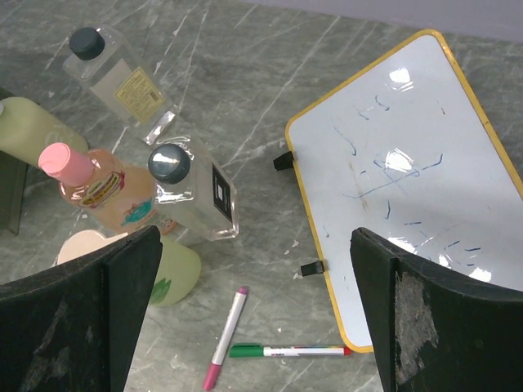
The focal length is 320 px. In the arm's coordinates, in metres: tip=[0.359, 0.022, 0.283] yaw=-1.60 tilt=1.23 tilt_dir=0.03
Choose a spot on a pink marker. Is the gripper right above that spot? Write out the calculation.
Pink marker: pixel (213, 371)
Going straight down, the gripper lands at: (300, 279)
Offset right in the picture ≈ -0.104 m
Offset up in the picture ≈ -0.107 m
Picture right, in the arm's axes = (cos(yaw), sin(yaw)) = (cos(-1.60), sin(-1.60)) = (-0.029, -1.000)
Picture up, in the arm's axes = (-sin(yaw), cos(yaw)) = (1.000, -0.029)
Move = offset right · picture right + offset up · picture up = -0.104 · (-0.029, -1.000) + (-0.107) · (1.000, -0.029) = (-0.104, 0.107) m
Target = tip + move = (0.359, 0.022) + (-0.104, 0.107) = (0.255, 0.129) m
Length of the move = √((-0.104)² + 0.107²) = 0.149 m
Lined up (within 0.02 m)? 0.149 ≥ 0.02, so no
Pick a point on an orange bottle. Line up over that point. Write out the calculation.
Orange bottle: pixel (113, 189)
Going straight down, the gripper lands at: (300, 279)
Offset right in the picture ≈ -0.171 m
Offset up in the picture ≈ 0.074 m
Picture right, in the arm's axes = (cos(yaw), sin(yaw)) = (cos(-1.60), sin(-1.60)) = (-0.029, -1.000)
Picture up, in the arm's axes = (-sin(yaw), cos(yaw)) = (1.000, -0.029)
Move = offset right · picture right + offset up · picture up = -0.171 · (-0.029, -1.000) + 0.074 · (1.000, -0.029) = (0.079, 0.169) m
Target = tip + move = (0.359, 0.022) + (0.079, 0.169) = (0.438, 0.191) m
Length of the move = √(0.079² + 0.169²) = 0.187 m
Lined up to begin with (within 0.02 m)? 0.187 ≥ 0.02, so no
